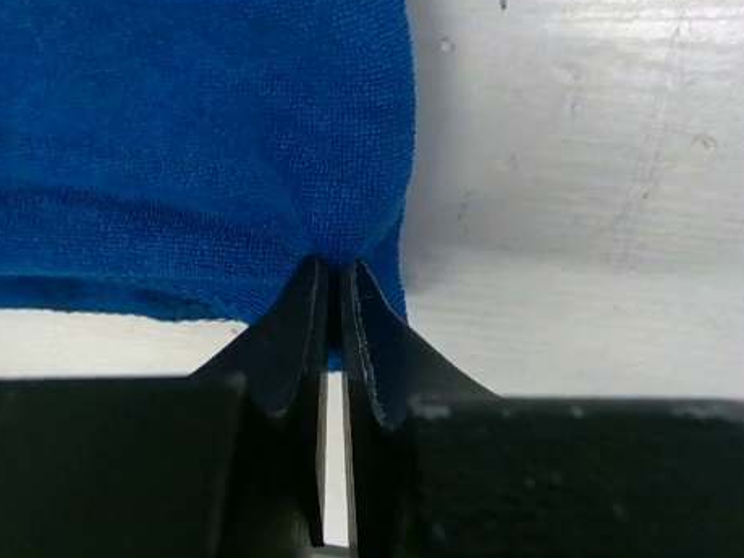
The cloth @ x=102, y=41 left of the gripper?
=> Yes.
Forward gap along the approach axis between gripper tips and the cloth @ x=102, y=41?
=> 0.031 m.
